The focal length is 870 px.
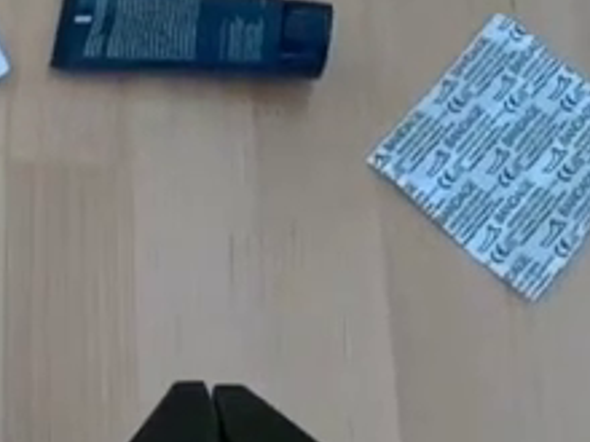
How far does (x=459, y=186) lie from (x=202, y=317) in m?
0.114

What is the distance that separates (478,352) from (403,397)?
35 mm

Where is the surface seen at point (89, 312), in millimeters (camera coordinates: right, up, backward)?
(-73, -32, -302)

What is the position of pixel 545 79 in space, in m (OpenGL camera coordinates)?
(0.098, 0.057, -0.379)

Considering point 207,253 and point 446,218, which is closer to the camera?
point 207,253

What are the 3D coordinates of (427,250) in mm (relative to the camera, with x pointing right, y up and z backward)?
(48, -12, -344)

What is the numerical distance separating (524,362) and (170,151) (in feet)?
0.503

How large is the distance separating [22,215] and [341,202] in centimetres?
12.0

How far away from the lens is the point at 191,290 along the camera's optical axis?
0.315 meters

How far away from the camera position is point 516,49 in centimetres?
37.9

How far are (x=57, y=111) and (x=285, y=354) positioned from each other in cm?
12.4

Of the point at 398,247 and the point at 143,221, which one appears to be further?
the point at 398,247

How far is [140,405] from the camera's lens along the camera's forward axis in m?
0.297

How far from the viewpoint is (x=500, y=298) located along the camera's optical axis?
345mm

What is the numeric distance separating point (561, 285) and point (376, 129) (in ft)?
0.301

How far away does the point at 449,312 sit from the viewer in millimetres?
338

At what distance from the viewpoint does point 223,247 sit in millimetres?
323

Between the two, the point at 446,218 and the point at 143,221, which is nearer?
the point at 143,221

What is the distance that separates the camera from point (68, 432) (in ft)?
0.943

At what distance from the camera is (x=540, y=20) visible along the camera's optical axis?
15.31 inches

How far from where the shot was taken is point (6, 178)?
30.9cm
